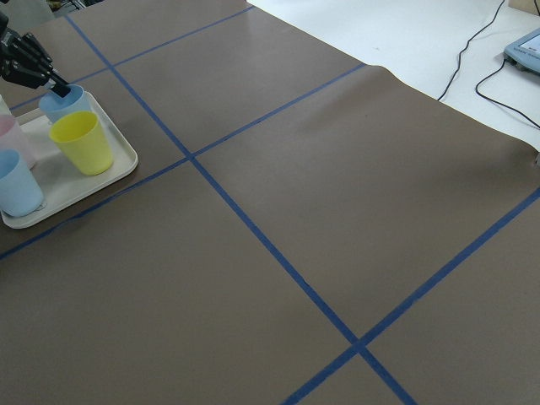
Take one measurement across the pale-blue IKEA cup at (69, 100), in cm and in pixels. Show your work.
Real span ≈ 7.8 cm
Endpoints: (42, 110), (85, 95)
Apparent span = √((85 − 42)² + (110 − 95)²) = 46 px
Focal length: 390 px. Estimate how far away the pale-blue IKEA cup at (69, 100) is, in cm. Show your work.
Depth = focal length × real span / apparent span = 390 × 7.8 / 46 = 66.1 cm
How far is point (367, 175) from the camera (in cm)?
57.9
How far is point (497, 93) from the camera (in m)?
0.831
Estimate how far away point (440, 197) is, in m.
0.537
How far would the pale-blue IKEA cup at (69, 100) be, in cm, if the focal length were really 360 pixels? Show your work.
Depth = focal length × real span / apparent span = 360 × 7.8 / 46 = 61.0 cm
